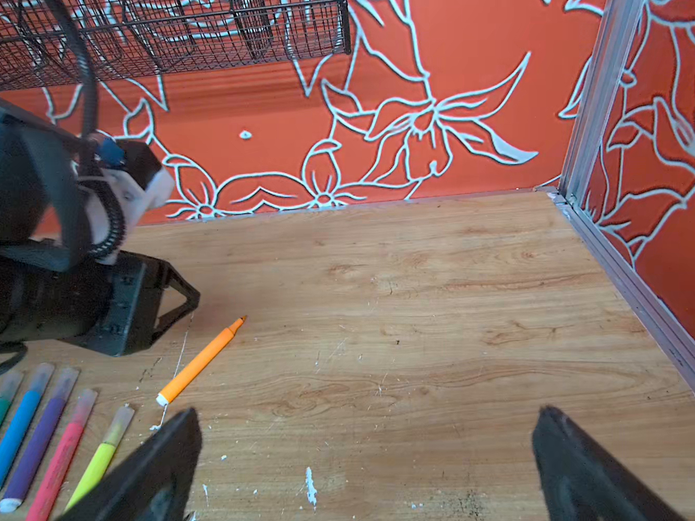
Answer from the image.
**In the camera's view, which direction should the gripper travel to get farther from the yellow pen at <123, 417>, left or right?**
Right.

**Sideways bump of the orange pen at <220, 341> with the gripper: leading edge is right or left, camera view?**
Left.

